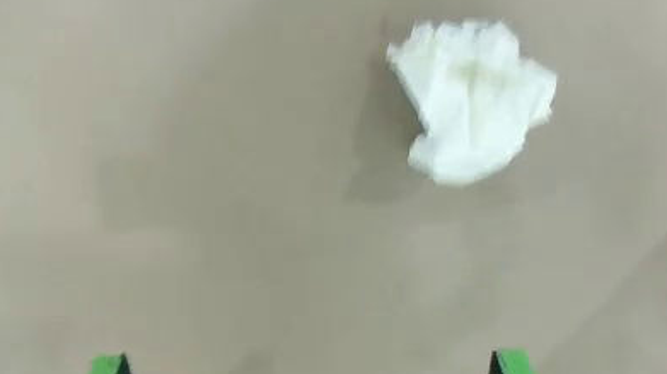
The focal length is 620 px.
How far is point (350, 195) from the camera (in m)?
0.23
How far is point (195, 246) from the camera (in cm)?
23.4
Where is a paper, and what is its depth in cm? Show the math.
Pixel: (476, 94)
Edges: (462, 22), (492, 173)
Apparent span = √((492 − 462)² + (173 − 22)²) = 154 px
True span ≈ 5.0 cm
Distance = focal length × true span ÷ apparent span = 620 × 5.0 ÷ 154 = 20.1 cm
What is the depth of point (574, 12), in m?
0.21
